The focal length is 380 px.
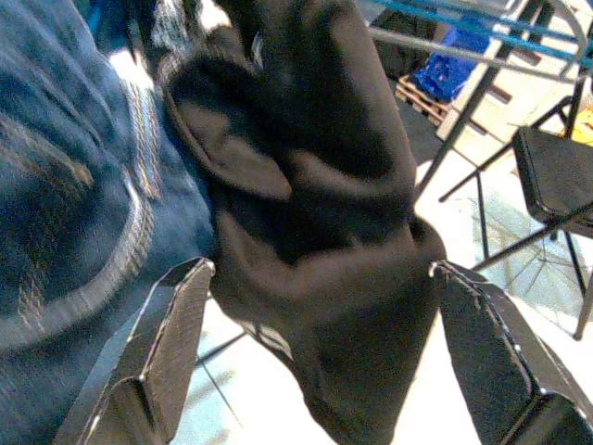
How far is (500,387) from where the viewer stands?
0.076m

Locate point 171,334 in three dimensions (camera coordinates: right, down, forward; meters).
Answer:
(-0.027, 0.024, 0.079)

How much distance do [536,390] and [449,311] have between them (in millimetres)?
37

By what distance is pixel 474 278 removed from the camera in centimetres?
9.8

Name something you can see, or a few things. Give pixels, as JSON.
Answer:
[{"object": "black garment", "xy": [315, 214]}]

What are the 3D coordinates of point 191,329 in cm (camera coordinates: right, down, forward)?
(-2.6, 2.7, 9.3)

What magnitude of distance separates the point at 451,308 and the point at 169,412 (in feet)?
0.242

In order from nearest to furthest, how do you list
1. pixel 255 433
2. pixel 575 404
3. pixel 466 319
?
1. pixel 575 404
2. pixel 466 319
3. pixel 255 433

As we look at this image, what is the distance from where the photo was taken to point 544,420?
2.65 inches

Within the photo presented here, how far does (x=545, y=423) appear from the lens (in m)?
0.067

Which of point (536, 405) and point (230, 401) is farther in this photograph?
point (230, 401)

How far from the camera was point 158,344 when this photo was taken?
73mm

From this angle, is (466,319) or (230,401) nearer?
(466,319)

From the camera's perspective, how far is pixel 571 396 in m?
0.064

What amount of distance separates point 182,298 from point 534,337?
76mm

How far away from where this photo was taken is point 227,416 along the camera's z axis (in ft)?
2.586

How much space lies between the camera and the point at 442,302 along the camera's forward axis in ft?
0.354

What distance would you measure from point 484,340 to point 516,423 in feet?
0.057
